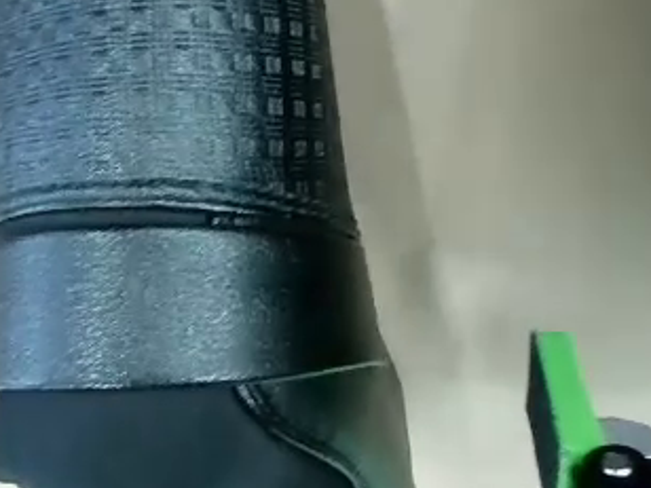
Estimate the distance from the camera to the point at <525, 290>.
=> around 201 mm
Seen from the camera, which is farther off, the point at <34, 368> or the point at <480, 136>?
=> the point at <480, 136>
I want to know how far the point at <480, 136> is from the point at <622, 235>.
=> around 48 mm
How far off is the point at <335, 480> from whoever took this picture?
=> around 102 mm
